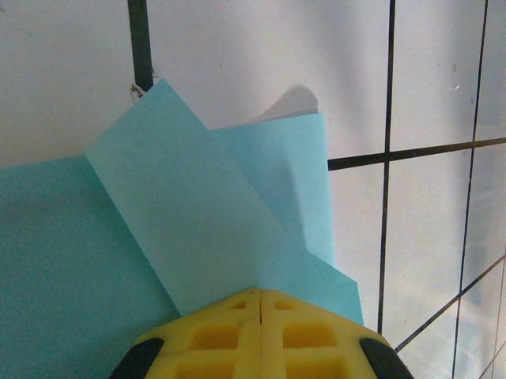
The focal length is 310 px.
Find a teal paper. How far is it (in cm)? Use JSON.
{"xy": [213, 242], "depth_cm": 7.8}
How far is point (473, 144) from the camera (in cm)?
19.0
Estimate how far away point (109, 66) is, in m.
0.063
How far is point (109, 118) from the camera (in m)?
0.064
